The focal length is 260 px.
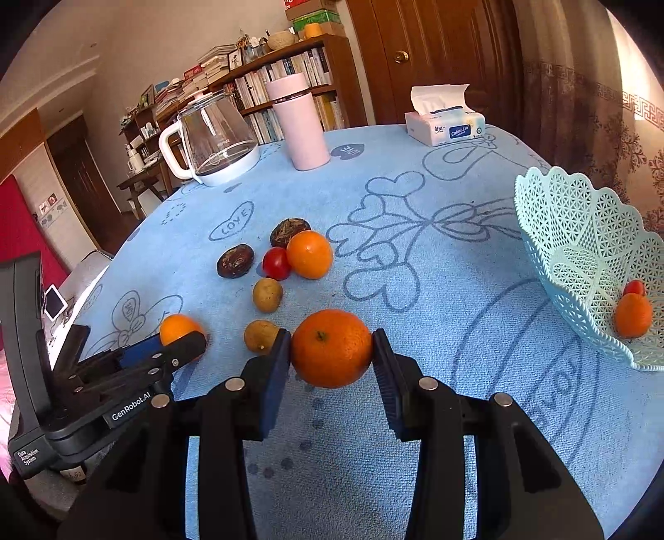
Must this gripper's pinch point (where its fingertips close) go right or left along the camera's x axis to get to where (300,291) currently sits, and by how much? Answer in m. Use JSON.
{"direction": "left", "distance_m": 0.025}

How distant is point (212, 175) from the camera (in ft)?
1.456

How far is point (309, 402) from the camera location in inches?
5.67

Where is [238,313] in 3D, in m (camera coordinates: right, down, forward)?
(-0.079, 0.036, 0.210)

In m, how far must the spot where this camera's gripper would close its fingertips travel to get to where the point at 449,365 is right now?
0.077

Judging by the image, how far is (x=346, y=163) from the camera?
372mm

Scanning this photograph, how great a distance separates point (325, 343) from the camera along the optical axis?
103 mm

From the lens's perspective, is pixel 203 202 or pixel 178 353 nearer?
pixel 178 353

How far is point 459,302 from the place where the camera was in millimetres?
166

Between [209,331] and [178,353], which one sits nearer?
[178,353]

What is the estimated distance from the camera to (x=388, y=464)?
0.105m

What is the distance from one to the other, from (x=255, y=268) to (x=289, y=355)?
15.3 centimetres

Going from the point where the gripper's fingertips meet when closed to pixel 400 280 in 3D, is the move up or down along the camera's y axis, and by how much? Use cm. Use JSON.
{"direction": "up", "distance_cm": 3.0}

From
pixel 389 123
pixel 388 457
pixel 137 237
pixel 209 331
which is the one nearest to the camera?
pixel 388 457

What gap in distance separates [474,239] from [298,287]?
6.46 inches

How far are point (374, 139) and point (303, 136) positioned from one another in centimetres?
14.9

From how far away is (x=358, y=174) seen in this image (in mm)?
333

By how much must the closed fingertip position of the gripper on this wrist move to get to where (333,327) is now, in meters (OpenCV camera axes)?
(0.001, -0.013, -0.022)

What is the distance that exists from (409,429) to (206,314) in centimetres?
20.9

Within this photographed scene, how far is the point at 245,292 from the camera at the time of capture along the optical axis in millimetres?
228

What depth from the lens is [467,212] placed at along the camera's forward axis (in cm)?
23.0

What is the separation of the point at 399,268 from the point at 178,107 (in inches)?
77.23

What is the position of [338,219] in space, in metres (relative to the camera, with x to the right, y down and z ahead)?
(0.010, -0.056, 0.270)

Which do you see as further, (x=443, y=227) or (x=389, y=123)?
(x=389, y=123)

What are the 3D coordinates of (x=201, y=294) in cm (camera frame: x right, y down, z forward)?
(-13.2, 2.3, 24.0)

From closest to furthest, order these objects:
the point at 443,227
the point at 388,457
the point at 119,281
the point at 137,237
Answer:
the point at 388,457 → the point at 443,227 → the point at 119,281 → the point at 137,237

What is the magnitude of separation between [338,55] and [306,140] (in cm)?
93.0
